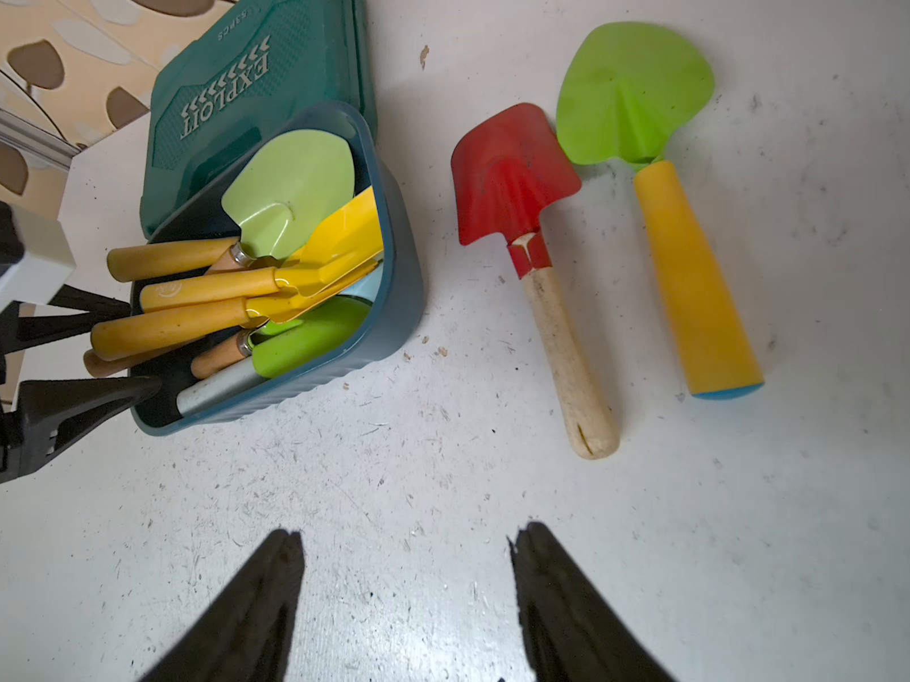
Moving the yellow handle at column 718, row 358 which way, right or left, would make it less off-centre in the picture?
left

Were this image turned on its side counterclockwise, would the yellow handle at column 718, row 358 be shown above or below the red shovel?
above

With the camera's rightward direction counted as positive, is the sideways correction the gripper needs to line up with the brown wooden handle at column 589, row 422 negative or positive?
positive

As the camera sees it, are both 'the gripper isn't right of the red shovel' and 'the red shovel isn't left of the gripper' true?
yes

